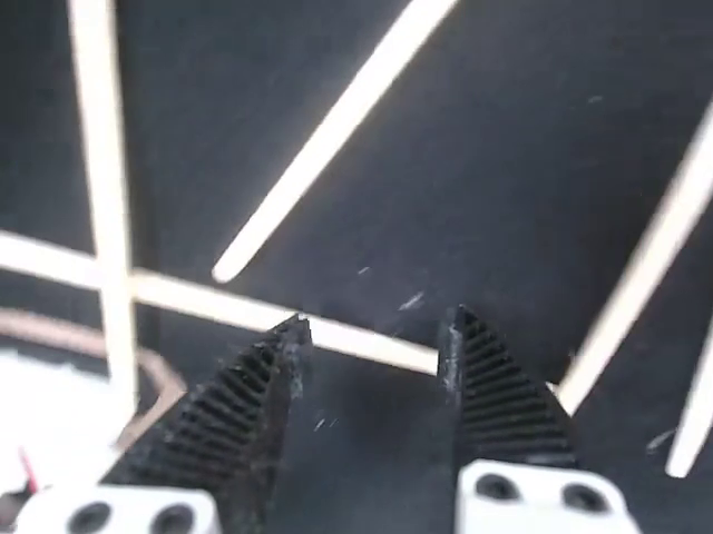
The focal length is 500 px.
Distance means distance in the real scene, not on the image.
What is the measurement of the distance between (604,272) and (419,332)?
0.049 metres

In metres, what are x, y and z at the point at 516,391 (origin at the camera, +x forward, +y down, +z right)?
(0.096, 0.025, 0.032)

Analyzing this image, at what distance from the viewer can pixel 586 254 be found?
127mm

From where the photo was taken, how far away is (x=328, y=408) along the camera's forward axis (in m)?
0.152

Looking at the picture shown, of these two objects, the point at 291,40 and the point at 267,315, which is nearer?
the point at 291,40

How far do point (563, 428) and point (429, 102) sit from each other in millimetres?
70

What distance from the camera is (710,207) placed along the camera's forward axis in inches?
4.76

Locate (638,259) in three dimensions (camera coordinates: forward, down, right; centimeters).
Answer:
(12.8, 0.0, 7.2)

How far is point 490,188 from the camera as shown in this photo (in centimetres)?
11.9

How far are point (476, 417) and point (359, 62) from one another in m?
0.074

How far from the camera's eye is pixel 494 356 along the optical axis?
10.6 centimetres

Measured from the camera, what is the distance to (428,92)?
0.358 ft

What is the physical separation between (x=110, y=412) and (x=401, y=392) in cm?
8.6

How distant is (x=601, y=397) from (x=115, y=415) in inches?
5.63

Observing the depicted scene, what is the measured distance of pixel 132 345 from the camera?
14.1 cm

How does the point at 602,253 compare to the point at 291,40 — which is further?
the point at 602,253

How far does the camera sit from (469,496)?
0.241 ft

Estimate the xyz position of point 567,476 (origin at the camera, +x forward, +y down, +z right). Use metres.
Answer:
(0.076, 0.032, 0.032)

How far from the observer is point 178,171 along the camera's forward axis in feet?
0.386

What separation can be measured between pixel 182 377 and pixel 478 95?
4.32 inches

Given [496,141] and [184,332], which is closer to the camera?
[496,141]
